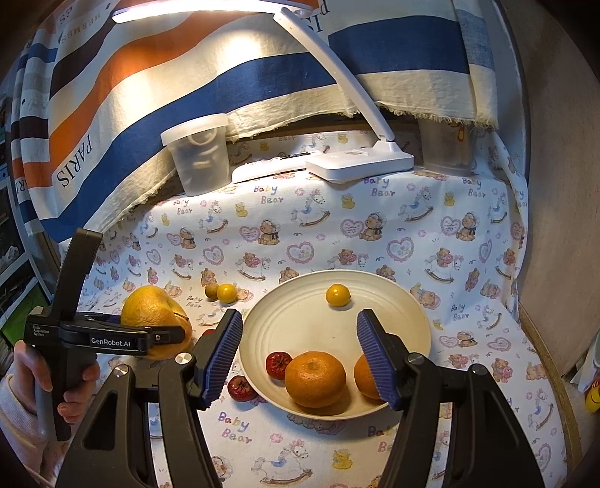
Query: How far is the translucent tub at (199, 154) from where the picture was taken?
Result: 10.6 in
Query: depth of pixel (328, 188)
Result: 10.1 in
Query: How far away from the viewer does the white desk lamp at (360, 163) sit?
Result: 9.2 in
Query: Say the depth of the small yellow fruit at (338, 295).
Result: 10.4 in
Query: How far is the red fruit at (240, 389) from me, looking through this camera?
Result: 6.8 in
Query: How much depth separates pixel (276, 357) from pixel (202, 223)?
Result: 4.1 in
